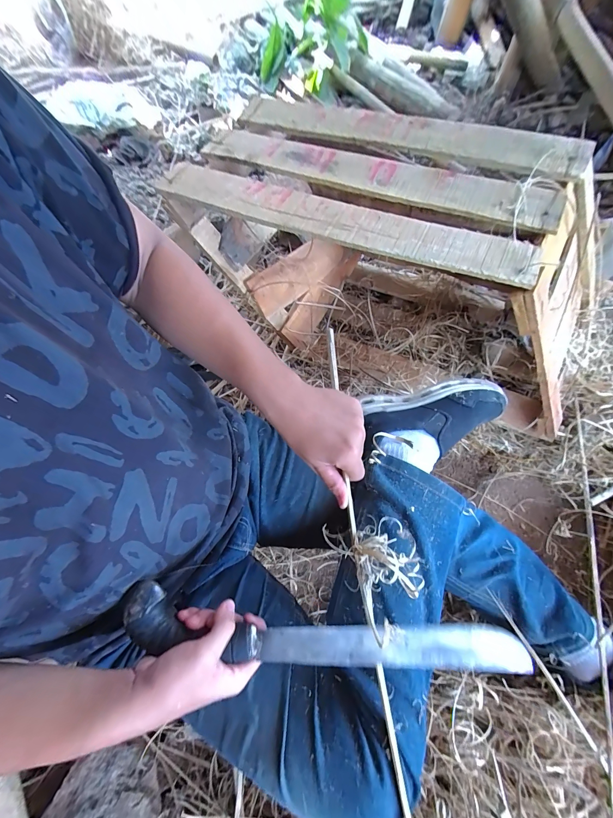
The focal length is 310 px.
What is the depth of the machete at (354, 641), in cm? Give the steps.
Opposite edges: (123, 615), (535, 669)
Actual span ≈ 39.3 cm
Apparent span = √((535 − 123)² + (669 − 615)²) = 416 px
Depth = focal length × actual span / apparent span = 310 × 39.3 / 416 = 29.3 cm
